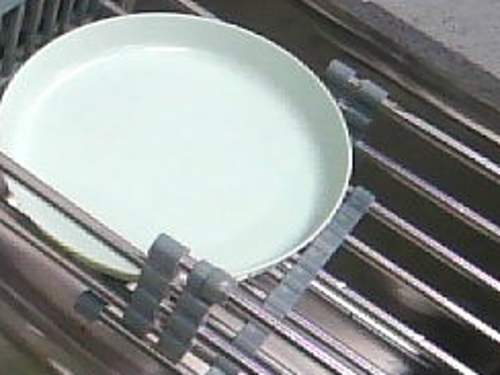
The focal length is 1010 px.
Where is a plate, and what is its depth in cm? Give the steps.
Position in the image: (185, 130)
Edge pixels: (55, 41), (322, 224)
Apparent span = sqrt((322 - 55)^2 + (224 - 41)^2) = 324 px
Physical span ≈ 17.7 cm
Depth = focal length * physical span / apparent span = 1010 * 17.7 / 324 = 55.2 cm
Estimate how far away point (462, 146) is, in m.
0.539
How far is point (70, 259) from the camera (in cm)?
47.8
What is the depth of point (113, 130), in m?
0.544
